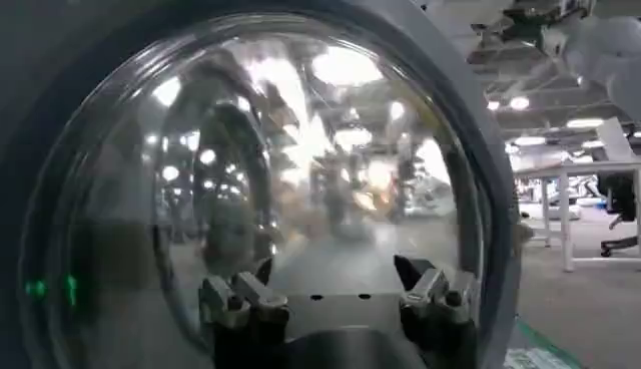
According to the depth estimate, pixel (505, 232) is 39 centimeters from the camera.
